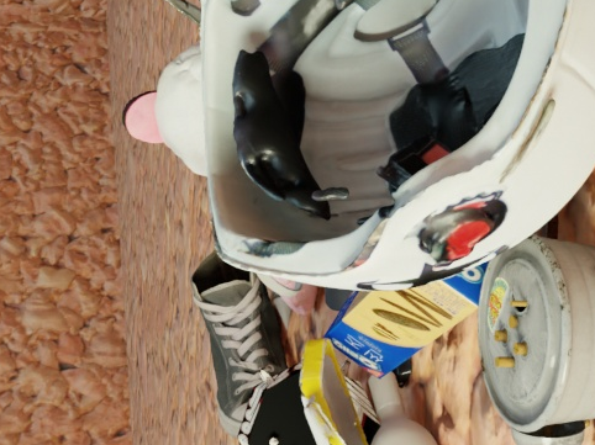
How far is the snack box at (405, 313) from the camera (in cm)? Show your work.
Edge pixels: (324, 336), (478, 302)
Real size across the line of sight: about 10.8 cm
Size in pixels = sqrt((478 - 324)^2 + (336 - 302)^2) = 158 px
Focal length: about 1130 px
Depth = focal length * real size / size in pixels = 1130 * 10.8 / 158 = 77.2 cm
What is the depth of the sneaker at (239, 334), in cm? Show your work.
Edge pixels: (202, 261), (239, 433)
Real size across the line of sight: about 18.8 cm
Size in pixels = sqrt((239 - 202)^2 + (433 - 261)^2) = 176 px
Depth = focal length * real size / size in pixels = 1130 * 18.8 / 176 = 120.7 cm
